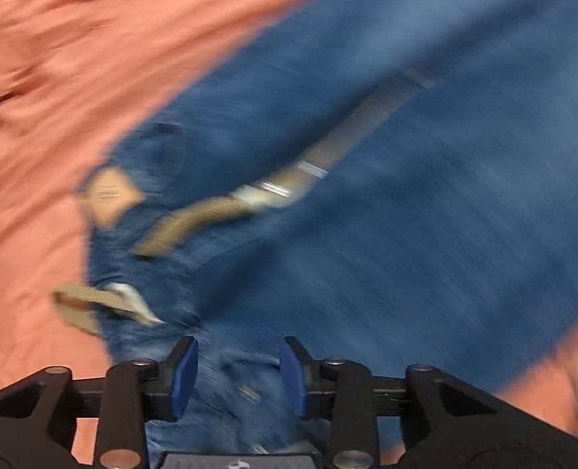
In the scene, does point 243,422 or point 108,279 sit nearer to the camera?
point 243,422

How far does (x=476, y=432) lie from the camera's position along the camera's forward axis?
65 millimetres

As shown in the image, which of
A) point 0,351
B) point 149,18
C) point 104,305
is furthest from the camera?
point 149,18

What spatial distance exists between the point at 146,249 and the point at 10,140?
493 millimetres

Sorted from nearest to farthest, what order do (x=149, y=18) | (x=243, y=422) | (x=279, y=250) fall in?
(x=243, y=422) < (x=279, y=250) < (x=149, y=18)

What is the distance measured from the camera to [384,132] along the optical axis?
261 mm

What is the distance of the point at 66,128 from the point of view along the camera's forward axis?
431mm

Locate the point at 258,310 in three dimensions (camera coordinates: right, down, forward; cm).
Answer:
(-1.8, 4.6, 23.4)

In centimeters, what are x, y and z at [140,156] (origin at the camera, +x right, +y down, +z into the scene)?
(-14.1, -7.7, 35.7)

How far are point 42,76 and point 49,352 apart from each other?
574 millimetres

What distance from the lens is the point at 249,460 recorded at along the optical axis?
60mm

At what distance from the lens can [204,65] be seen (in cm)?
41.9

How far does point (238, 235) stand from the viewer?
0.255 meters

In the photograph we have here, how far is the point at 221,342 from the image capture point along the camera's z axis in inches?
9.08

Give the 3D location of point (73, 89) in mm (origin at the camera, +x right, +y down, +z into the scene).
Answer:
(-320, -227, 511)

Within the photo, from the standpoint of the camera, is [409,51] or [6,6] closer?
[409,51]

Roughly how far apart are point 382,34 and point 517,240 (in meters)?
0.249

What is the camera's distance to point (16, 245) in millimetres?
386

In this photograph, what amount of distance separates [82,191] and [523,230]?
396 mm

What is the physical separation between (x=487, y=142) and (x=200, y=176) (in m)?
0.220

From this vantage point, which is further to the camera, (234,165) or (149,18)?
(149,18)

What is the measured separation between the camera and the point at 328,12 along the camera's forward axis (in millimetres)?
398

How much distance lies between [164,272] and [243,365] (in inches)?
3.54
